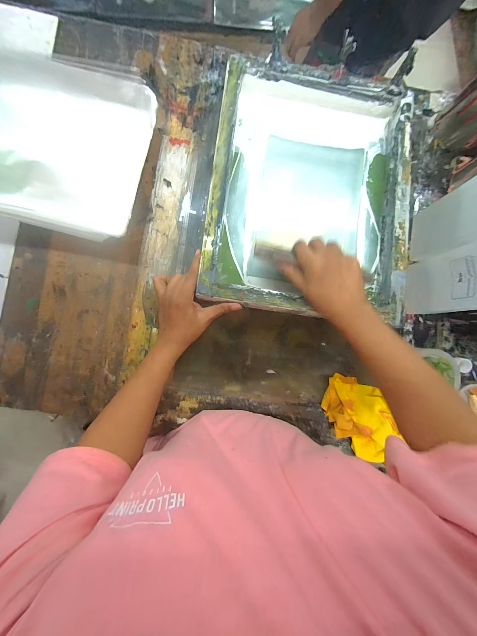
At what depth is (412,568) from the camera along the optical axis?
0.172m

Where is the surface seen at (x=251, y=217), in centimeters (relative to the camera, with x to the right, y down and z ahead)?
(2.4, -18.7, 45.2)

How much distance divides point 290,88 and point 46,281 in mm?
588

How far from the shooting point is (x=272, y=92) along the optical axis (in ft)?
1.567

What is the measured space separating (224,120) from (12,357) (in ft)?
1.829

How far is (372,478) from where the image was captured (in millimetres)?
247

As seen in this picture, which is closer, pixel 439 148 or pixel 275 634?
pixel 275 634

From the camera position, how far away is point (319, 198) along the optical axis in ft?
1.539

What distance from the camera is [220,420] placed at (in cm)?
39.2

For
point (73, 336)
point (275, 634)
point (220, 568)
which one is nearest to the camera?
point (275, 634)

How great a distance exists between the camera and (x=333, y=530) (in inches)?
7.74

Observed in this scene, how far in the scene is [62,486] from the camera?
0.926 ft

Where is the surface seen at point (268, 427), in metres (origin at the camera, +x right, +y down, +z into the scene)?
(0.046, 0.166, 0.368)

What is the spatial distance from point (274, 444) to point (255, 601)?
0.161 metres

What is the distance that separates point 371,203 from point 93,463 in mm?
628

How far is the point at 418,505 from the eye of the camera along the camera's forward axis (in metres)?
0.217

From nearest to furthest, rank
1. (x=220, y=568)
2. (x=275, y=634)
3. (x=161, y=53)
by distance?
(x=275, y=634) → (x=220, y=568) → (x=161, y=53)

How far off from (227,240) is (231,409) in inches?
12.21

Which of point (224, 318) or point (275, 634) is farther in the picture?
point (224, 318)

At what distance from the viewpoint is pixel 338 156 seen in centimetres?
47.0

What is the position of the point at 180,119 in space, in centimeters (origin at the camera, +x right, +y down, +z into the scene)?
(-11.3, -38.5, 47.1)

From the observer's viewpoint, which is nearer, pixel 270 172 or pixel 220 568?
pixel 220 568

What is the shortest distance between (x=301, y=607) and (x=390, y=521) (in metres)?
0.101
